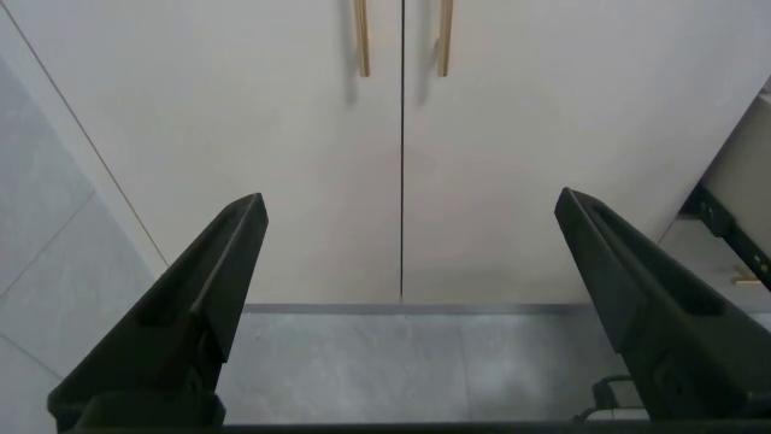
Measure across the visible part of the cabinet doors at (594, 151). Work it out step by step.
Real size: about 38.0 cm
Edges: (405, 151), (717, 151)
Size in the image = 717 - 405 = 312 px
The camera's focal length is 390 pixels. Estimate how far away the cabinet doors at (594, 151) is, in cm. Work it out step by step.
Distance = focal length * real size / size in the image = 390 * 38.0 / 312 = 47.5 cm
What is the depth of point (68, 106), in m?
0.43
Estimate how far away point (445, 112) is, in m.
0.43
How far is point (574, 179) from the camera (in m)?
0.49
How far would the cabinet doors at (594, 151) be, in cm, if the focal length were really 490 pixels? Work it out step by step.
Distance = focal length * real size / size in the image = 490 * 38.0 / 312 = 59.7 cm
